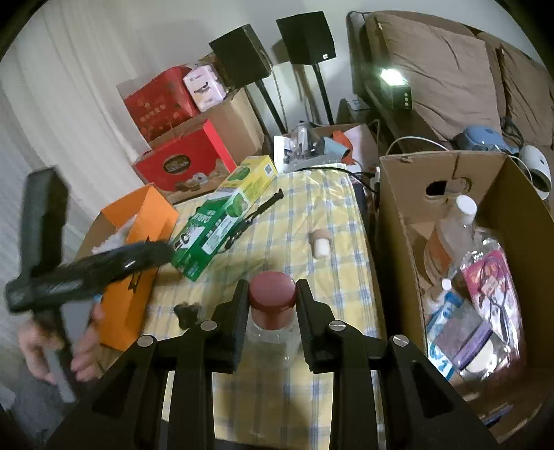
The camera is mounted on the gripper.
Q: quick check: the dark red cap at (273, 289) or the yellow checked tablecloth at (332, 211) closer to cam?
A: dark red cap
Q: How far does the camera sit from the orange box at (139, 225)? Measure in millimeters. No need to be exact.
A: 296
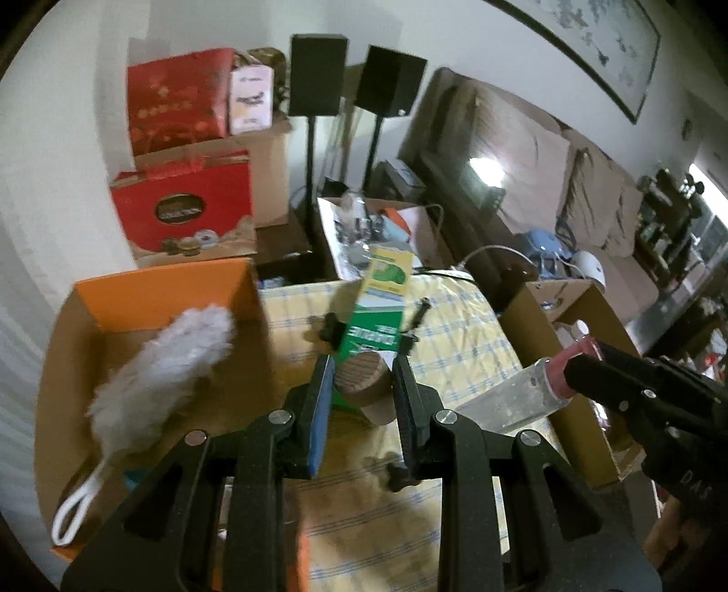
Q: quick check: the point at (271, 444) or the orange box at (164, 292) closer to cam?
A: point at (271, 444)
Q: How far does the camera sit from the point at (229, 79)? Measure in millimeters. No need to be exact.
A: 383
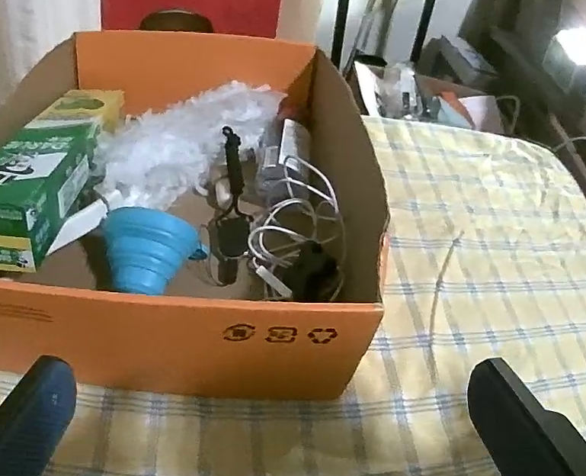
Q: quick check: the white fluffy duster at (184, 141) or the blue folding funnel at (149, 252) closer to cam?
A: blue folding funnel
Q: How far does the camera sit from the green carton at (16, 202)? Measure in millimeters. No need to be exact.
A: 199
